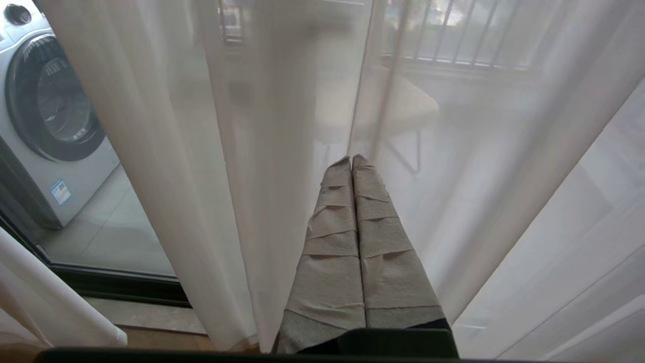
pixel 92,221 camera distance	1422 millimeters
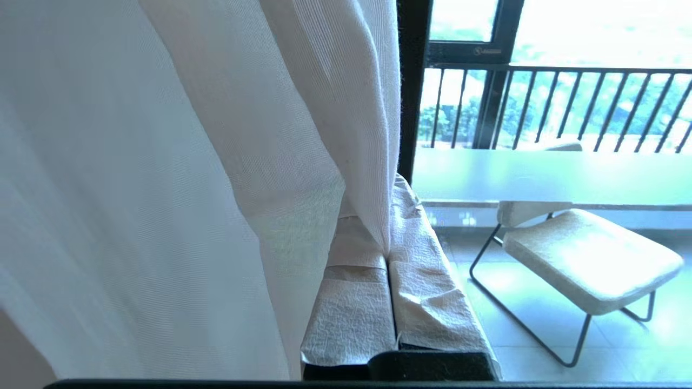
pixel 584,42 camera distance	1853 millimeters
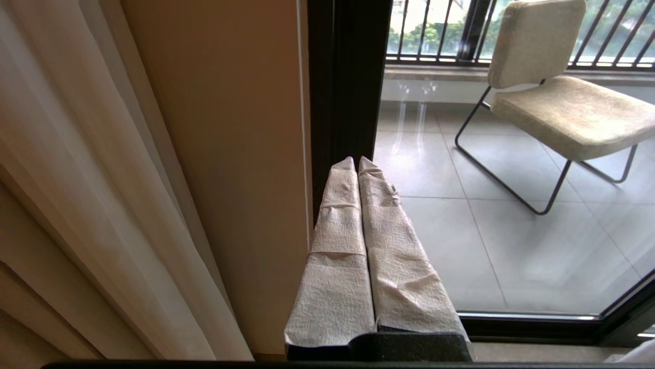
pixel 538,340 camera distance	1182 millimeters
